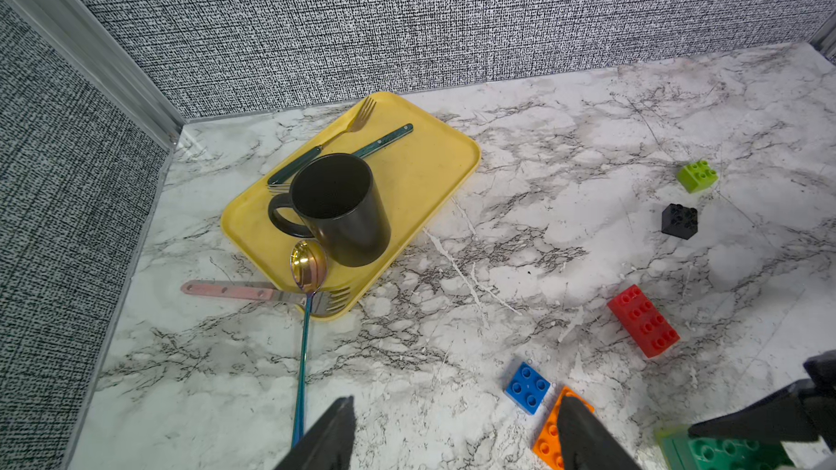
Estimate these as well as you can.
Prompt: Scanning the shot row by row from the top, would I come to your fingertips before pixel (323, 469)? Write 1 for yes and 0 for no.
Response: 1.

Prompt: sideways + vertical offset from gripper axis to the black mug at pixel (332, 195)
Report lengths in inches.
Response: Aligning the claw with the black mug at pixel (332, 195) in the tool frame takes 5.3 inches to the left and 1.2 inches down.

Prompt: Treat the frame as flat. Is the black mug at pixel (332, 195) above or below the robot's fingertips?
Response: In the frame, the black mug at pixel (332, 195) is above the robot's fingertips.

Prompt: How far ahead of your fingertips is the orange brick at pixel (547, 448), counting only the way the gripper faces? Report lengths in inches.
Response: The orange brick at pixel (547, 448): 4.0 inches.

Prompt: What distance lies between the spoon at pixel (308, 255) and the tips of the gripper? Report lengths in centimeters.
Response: Roughly 28.0 centimeters.

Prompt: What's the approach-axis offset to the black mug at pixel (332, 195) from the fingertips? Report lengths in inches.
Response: Around 10.5 inches to go.

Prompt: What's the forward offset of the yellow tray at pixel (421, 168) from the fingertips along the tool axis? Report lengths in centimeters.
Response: Approx. 35.7 centimeters.

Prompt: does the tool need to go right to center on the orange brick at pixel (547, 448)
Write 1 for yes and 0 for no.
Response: 1

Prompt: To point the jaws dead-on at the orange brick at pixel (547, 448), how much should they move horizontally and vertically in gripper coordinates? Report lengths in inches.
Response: It's 3.3 inches to the right and 7.5 inches down.

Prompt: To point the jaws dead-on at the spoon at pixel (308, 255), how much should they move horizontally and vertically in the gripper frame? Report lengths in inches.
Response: To line the gripper up with the spoon at pixel (308, 255) in its own frame, it should move 6.0 inches to the left and 3.0 inches down.

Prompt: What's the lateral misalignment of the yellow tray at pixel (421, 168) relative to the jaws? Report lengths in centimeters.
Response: 4.1 centimeters to the left, approximately.

